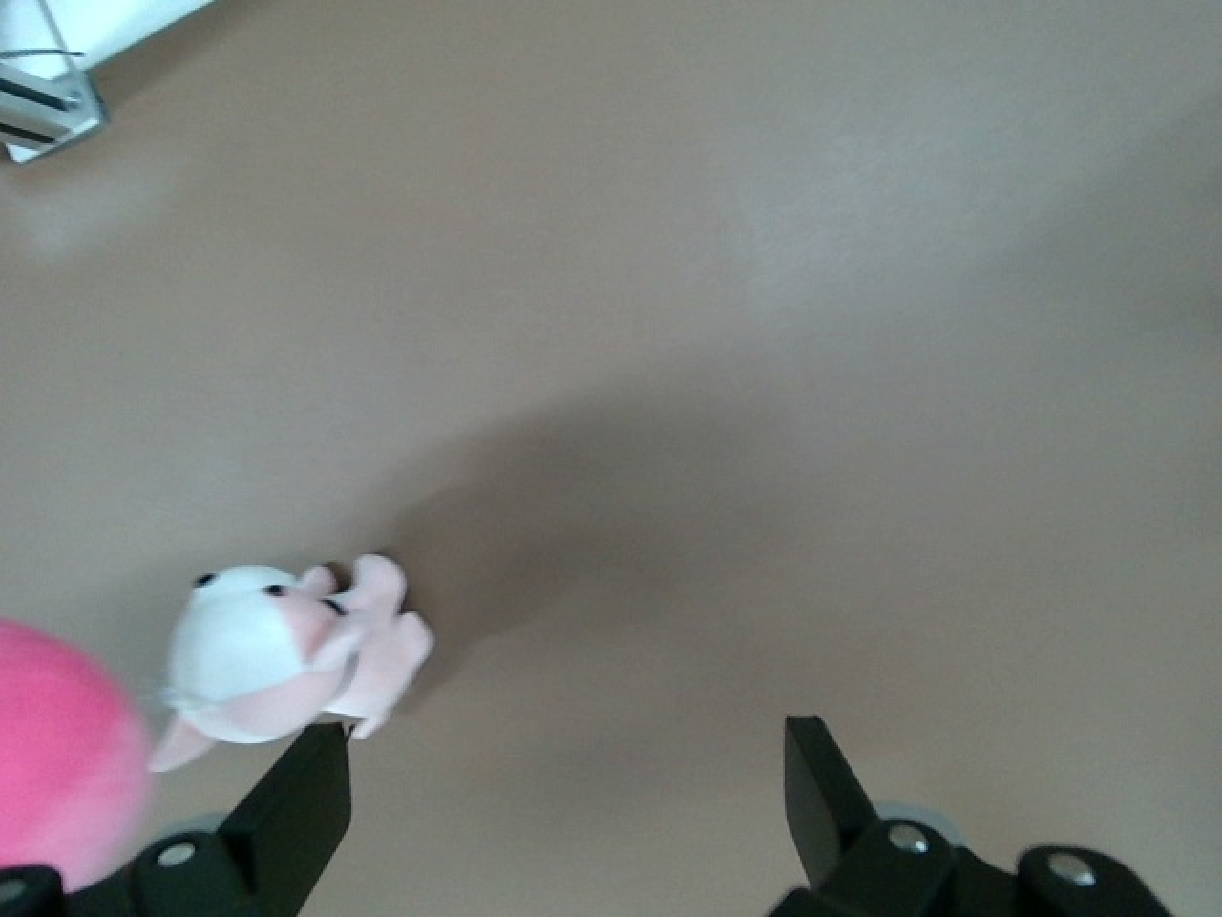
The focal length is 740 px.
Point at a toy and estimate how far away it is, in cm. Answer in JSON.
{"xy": [273, 650], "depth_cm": 45.2}
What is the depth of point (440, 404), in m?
0.56
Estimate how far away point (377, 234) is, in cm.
54.0
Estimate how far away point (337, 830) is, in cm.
14.2
